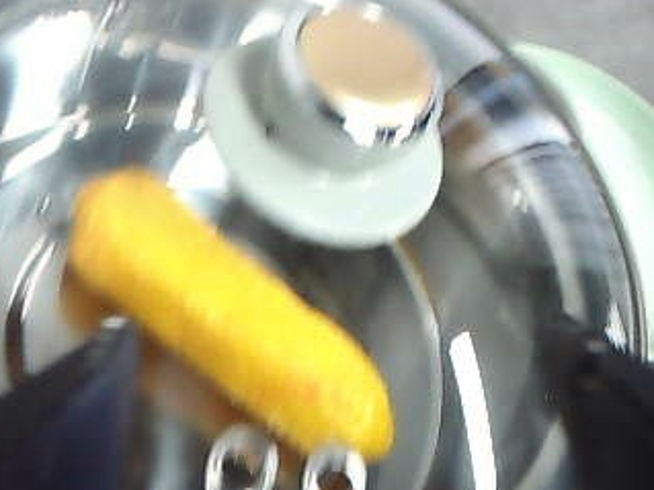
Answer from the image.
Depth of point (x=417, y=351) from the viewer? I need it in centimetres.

It's about 33.9 centimetres away.

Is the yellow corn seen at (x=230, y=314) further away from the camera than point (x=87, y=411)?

yep

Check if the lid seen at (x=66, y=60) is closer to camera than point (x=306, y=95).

nope

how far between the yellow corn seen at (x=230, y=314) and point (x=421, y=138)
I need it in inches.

About 3.5 inches apart.

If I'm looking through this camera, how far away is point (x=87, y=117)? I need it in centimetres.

31.8 centimetres from the camera.

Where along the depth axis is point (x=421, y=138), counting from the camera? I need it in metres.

0.236 metres from the camera.

